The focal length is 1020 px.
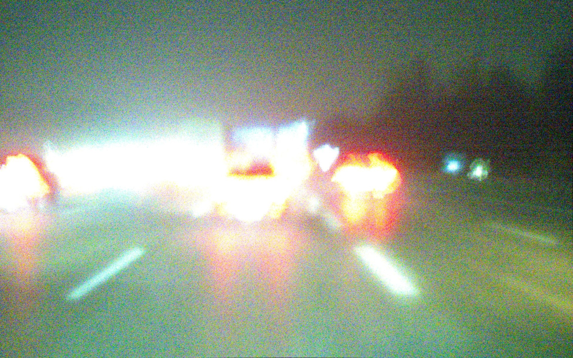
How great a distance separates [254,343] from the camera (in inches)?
334

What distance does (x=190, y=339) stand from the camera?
28.4 ft

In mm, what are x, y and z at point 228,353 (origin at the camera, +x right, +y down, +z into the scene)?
(-446, 1397, 8084)

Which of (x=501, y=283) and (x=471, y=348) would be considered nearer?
(x=471, y=348)

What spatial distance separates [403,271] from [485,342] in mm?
4935

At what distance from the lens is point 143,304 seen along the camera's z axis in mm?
10783

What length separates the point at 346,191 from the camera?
4057cm

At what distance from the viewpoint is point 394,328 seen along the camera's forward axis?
30.6 ft

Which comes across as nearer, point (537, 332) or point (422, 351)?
point (422, 351)

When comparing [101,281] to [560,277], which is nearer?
[101,281]

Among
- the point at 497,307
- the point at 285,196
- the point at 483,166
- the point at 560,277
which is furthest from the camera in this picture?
the point at 483,166

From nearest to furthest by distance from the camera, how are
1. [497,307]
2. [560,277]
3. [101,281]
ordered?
[497,307] < [101,281] < [560,277]

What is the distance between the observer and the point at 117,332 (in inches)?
352

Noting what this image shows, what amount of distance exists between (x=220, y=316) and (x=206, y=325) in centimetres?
64

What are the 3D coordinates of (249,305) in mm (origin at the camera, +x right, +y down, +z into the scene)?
(-357, 1315, 10444)

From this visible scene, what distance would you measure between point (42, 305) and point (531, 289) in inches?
226

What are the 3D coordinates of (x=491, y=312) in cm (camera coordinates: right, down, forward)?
(208, 137, 1030)

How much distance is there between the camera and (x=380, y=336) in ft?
29.4

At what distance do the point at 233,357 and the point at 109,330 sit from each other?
5.90 ft

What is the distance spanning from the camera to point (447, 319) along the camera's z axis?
979 centimetres

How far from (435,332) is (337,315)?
48.6 inches

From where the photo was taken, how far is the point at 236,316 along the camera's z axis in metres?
10.0

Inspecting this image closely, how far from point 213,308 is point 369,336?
6.99 ft
